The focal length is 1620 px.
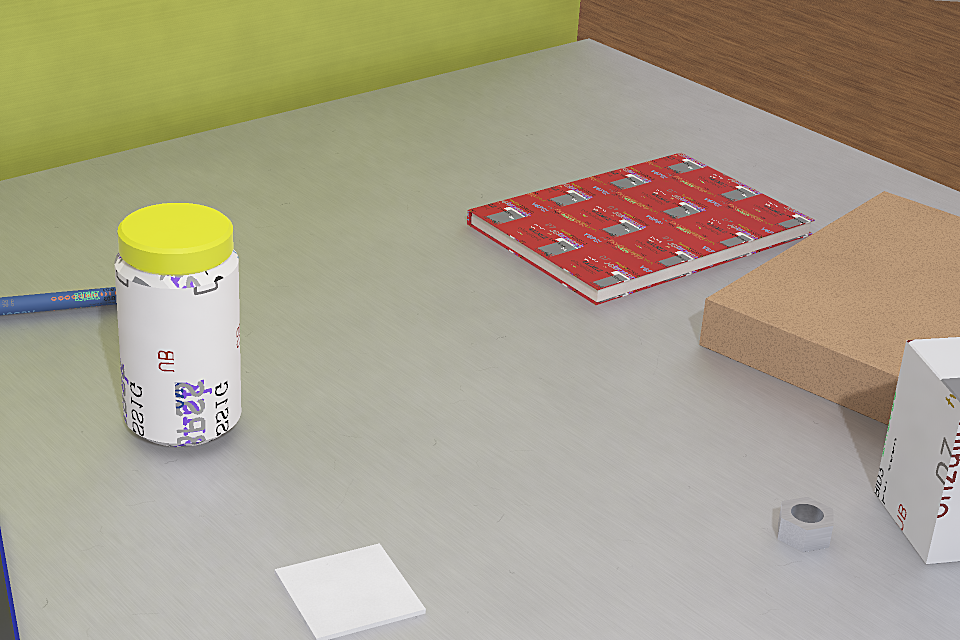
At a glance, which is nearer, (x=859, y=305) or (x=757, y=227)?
(x=859, y=305)

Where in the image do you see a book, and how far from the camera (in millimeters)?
(638, 226), 1098 millimeters

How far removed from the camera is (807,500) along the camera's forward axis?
2.691 feet

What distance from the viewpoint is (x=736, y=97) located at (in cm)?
342.5

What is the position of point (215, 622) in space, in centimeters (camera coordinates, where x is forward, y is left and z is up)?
(73.3, 12.0, -13.7)

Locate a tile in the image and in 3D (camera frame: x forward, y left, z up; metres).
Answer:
(349,592), at (0.753, 0.061, -0.127)

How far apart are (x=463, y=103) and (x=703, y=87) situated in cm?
21.4

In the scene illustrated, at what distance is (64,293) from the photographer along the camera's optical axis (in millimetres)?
973

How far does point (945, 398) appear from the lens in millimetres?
772

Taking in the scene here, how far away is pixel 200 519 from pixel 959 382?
1.229 feet

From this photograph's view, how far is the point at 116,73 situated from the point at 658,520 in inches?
23.13

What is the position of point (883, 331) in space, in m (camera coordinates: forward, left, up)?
(0.941, -0.234, -0.007)

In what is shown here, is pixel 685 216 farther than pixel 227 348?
Yes

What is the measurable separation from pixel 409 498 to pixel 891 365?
0.286m

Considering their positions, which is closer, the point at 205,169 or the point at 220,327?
the point at 220,327

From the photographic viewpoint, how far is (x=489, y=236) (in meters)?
1.096

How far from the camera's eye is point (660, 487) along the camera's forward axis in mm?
847

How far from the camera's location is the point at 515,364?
3.117 ft

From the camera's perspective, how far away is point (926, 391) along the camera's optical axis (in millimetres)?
790
